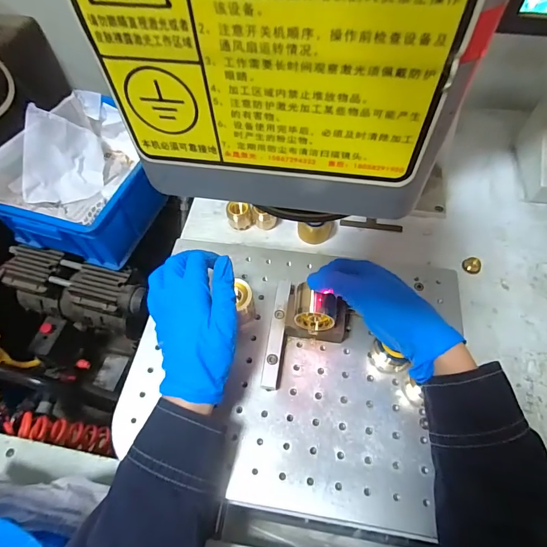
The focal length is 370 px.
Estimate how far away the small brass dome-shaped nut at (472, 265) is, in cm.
44.0
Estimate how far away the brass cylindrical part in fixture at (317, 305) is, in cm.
36.4
